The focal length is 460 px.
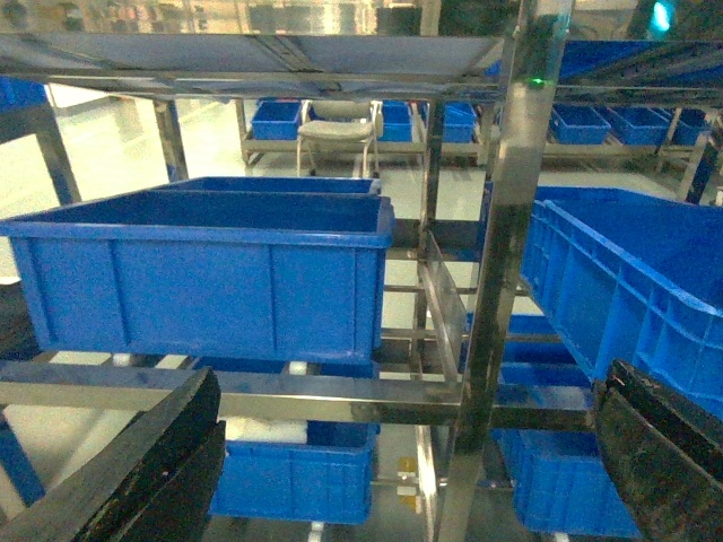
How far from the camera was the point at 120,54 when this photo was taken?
46.4 cm

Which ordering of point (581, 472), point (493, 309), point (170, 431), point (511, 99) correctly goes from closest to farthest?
point (170, 431)
point (511, 99)
point (493, 309)
point (581, 472)

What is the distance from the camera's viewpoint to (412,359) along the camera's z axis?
1398 millimetres

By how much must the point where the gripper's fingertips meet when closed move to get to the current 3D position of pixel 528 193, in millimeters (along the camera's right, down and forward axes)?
(129, -99, 289)

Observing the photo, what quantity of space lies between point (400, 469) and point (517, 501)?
1.350 ft

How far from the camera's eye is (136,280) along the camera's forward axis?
0.550m

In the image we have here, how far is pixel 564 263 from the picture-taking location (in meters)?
0.639

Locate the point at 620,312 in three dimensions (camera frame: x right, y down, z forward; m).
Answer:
(0.264, 0.031, 0.473)

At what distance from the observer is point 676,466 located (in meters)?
0.079

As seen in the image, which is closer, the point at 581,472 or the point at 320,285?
the point at 320,285

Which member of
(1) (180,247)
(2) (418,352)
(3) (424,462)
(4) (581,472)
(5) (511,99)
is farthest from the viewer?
(2) (418,352)

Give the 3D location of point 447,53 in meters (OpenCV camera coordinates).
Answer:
(0.078, -0.224, 0.441)

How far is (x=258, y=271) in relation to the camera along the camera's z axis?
52.7 centimetres

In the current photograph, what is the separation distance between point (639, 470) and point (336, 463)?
74.6cm

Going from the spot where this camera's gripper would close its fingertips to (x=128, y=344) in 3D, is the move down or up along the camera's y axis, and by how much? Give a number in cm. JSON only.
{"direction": "down", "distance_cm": 5.7}

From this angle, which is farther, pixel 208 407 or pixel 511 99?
pixel 511 99

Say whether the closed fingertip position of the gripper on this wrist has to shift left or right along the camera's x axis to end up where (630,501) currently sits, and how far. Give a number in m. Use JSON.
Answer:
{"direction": "right", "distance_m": 0.044}

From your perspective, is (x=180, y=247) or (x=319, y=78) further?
(x=319, y=78)

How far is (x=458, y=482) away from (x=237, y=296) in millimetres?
368

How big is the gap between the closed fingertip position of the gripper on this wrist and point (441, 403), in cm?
44.9

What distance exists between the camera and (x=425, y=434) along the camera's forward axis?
3.818 ft

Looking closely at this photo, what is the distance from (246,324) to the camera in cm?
55.8

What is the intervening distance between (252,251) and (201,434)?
44.3 cm

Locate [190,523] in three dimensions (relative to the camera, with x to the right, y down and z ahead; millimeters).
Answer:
(-34, 47, 88)

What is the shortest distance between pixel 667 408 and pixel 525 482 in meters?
0.833

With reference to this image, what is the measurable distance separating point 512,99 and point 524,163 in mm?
53

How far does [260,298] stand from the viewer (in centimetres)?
54.1
